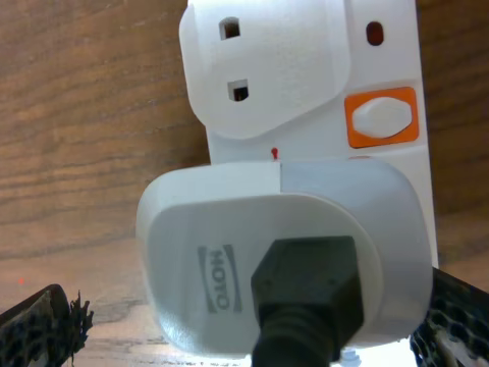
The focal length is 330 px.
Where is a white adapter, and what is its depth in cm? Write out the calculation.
Pixel: (302, 66)
Opposite edges: (159, 178), (429, 178)
Size in pixels = 429 - 159 = 270 px
Real size: about 7.7 cm
Depth = focal length * real size / size in pixels = 330 * 7.7 / 270 = 9.4 cm
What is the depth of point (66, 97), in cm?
14.5
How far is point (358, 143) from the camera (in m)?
0.095
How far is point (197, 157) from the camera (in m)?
0.135
